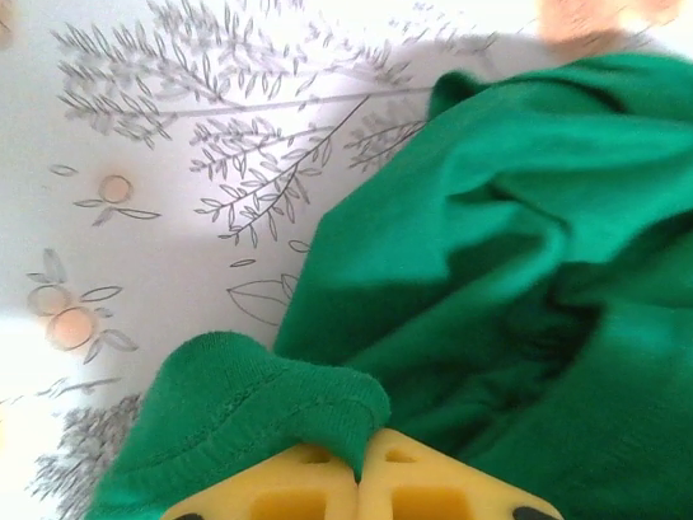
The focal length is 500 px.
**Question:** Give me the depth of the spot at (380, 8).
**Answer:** 169 millimeters.

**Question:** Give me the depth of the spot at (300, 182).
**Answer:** 161 millimeters.

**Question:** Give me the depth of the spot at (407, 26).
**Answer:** 172 millimeters.

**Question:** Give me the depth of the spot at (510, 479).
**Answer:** 126 millimeters.

